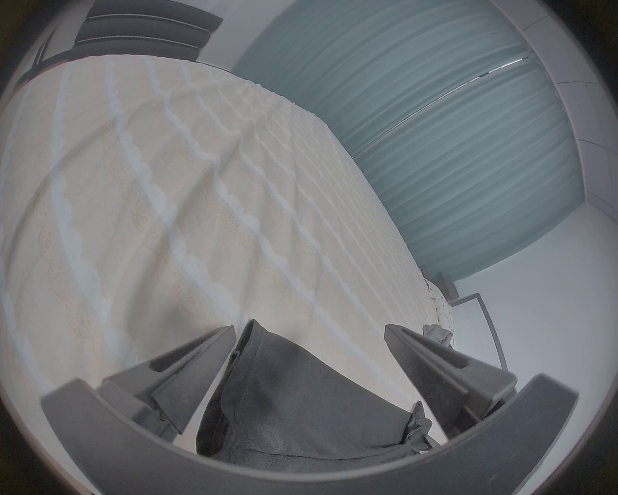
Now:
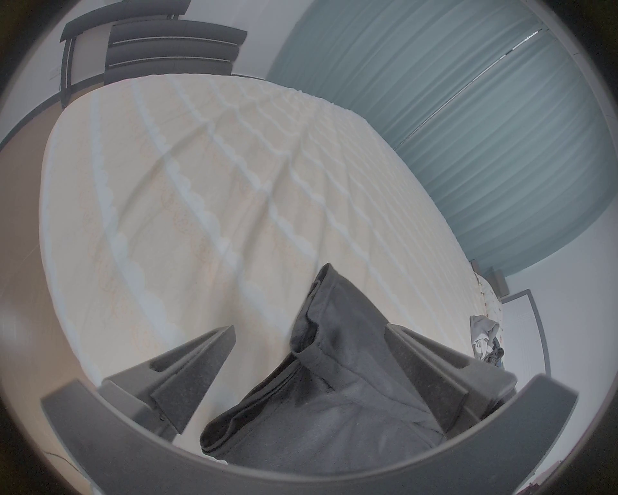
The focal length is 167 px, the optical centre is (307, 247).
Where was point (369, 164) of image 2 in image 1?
[323, 172]
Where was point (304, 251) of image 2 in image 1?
[220, 305]
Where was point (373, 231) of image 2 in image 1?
[322, 257]
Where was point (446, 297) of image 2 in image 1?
[400, 315]
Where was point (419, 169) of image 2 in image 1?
[375, 178]
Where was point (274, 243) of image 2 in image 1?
[175, 300]
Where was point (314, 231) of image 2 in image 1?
[239, 272]
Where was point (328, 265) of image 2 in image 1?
[256, 323]
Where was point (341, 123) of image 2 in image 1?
[298, 125]
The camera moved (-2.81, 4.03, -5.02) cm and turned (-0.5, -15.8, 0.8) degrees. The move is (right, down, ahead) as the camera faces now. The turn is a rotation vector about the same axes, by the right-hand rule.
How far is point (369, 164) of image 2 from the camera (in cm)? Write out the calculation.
In image 1: (323, 172)
Lens distortion: too large to triangulate
Depth ≈ 45.4 cm
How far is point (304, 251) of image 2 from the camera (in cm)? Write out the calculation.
In image 1: (220, 305)
Lens distortion: too large to triangulate
Depth ≈ 18.0 cm
